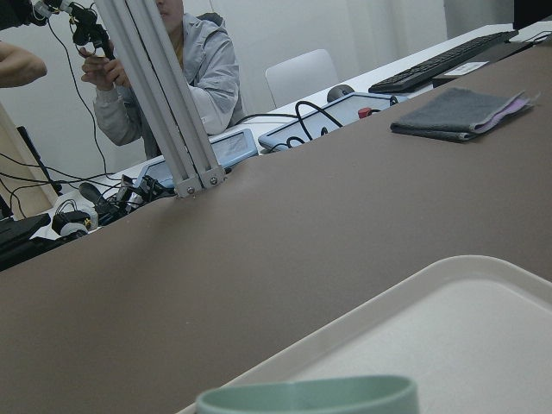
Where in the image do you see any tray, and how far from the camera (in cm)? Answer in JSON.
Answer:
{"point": [448, 346], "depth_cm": 22.6}
